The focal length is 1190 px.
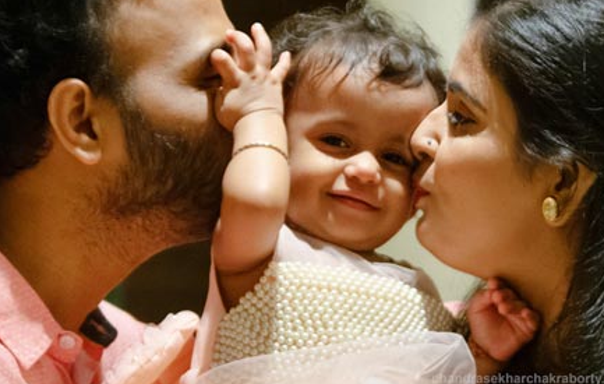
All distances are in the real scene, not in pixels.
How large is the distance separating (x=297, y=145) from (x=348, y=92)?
12cm

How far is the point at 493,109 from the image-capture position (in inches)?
67.2

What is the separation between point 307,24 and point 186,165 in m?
0.37

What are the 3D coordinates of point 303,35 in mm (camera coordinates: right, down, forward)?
(3, -277, 2113)

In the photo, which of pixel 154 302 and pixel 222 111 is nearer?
pixel 222 111

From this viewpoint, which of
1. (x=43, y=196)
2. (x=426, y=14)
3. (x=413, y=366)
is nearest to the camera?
(x=413, y=366)

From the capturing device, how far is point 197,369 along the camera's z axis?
1.88m

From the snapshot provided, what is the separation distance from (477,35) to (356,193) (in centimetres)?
37

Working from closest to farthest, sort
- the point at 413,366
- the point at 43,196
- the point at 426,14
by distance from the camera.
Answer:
the point at 413,366 → the point at 43,196 → the point at 426,14

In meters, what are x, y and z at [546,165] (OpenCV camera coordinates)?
(0.34, -0.04, 1.66)

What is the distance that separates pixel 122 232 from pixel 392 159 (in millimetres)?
476

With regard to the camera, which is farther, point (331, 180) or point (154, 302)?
point (154, 302)

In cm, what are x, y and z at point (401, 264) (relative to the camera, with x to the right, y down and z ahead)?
(17, 13, 207)

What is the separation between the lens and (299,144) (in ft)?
6.59

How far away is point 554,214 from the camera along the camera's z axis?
167cm

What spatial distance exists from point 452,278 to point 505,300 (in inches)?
51.9

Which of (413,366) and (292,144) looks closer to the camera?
(413,366)

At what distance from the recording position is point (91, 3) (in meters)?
1.97

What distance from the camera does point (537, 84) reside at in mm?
1635

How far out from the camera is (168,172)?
197 cm

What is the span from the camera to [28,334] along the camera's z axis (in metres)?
1.78

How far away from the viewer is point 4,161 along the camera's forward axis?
195 cm

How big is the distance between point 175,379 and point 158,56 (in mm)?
538
